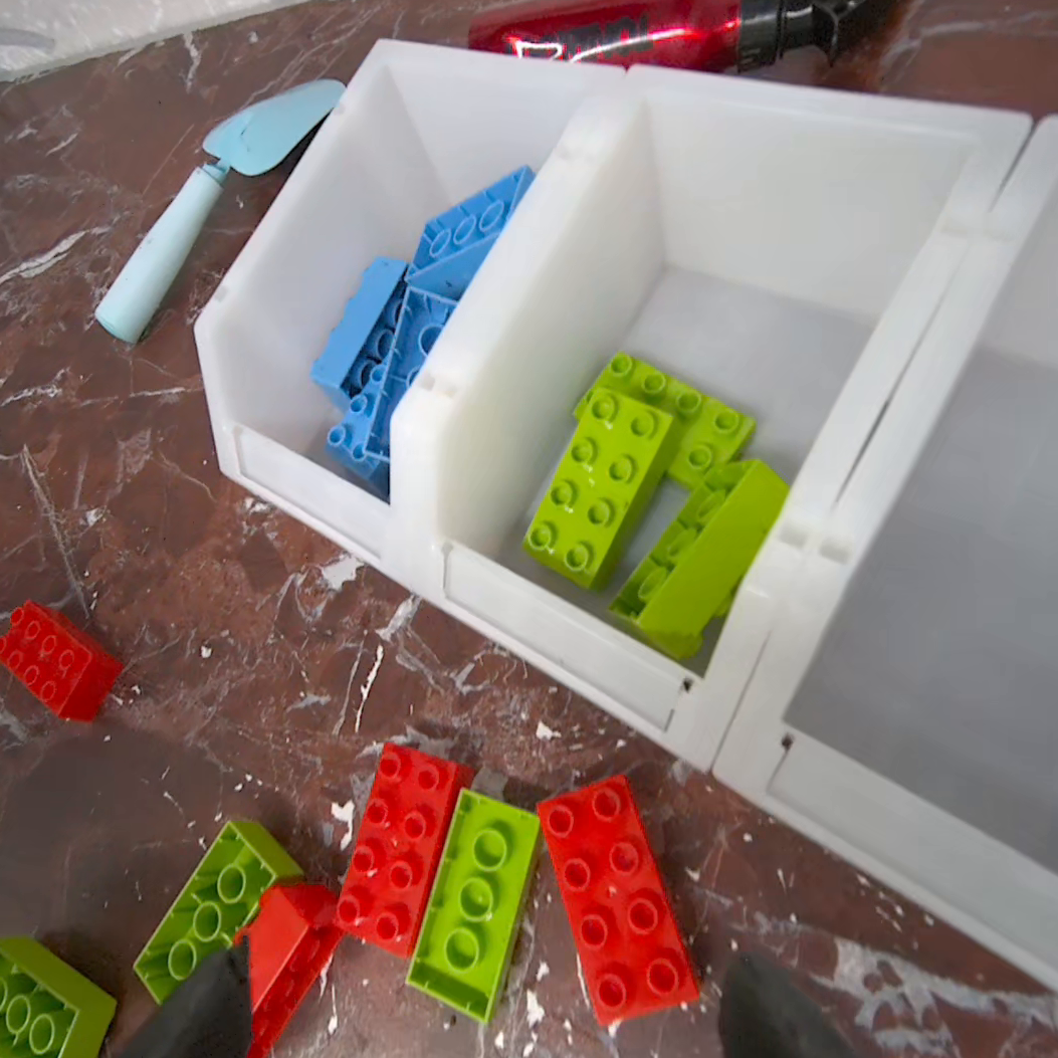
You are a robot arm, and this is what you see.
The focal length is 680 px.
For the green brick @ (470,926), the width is 0.032 metres.
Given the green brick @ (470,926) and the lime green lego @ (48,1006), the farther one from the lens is the lime green lego.
